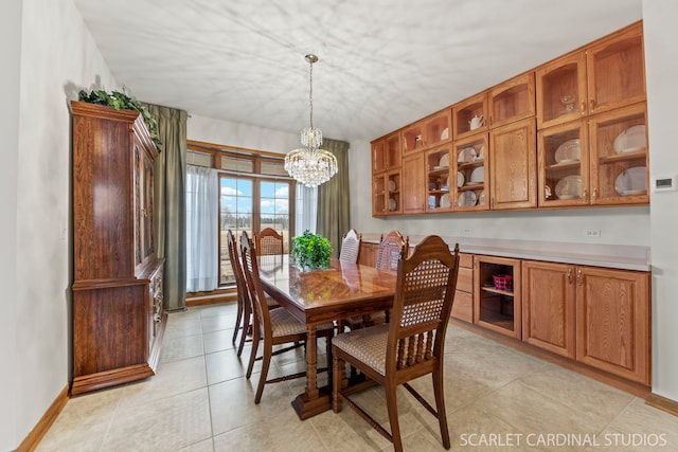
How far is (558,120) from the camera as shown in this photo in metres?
2.54

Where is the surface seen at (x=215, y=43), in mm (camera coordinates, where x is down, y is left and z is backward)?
(-1541, 1044, -2336)

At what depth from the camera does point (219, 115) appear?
12.7ft

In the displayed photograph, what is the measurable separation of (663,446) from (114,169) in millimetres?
3753

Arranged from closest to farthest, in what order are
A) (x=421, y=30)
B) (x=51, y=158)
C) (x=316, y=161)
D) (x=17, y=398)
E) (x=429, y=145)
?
(x=17, y=398), (x=51, y=158), (x=421, y=30), (x=316, y=161), (x=429, y=145)

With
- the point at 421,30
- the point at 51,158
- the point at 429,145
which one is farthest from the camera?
the point at 429,145

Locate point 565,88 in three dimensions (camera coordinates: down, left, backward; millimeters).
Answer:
(-1323, -2172, -2652)

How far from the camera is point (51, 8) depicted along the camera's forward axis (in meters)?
1.68

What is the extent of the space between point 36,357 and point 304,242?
1.75 meters

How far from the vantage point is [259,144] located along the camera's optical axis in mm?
4309

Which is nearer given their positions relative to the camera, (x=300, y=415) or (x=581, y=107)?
(x=300, y=415)

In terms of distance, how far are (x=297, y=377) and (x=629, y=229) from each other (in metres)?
3.00

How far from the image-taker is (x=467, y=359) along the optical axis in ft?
7.87

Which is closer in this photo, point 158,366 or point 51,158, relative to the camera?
point 51,158

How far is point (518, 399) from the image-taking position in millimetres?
1841

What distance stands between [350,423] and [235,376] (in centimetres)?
100

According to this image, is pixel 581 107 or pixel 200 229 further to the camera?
pixel 200 229

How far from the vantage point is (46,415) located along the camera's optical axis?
1.59 meters

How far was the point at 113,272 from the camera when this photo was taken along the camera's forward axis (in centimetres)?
199

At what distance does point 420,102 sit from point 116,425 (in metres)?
4.00

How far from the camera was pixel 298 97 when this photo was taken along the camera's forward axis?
3.33 meters

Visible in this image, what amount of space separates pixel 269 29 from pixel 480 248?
9.51 ft

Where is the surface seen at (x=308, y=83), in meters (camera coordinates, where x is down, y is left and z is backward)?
(-1.54, 0.33, -2.98)
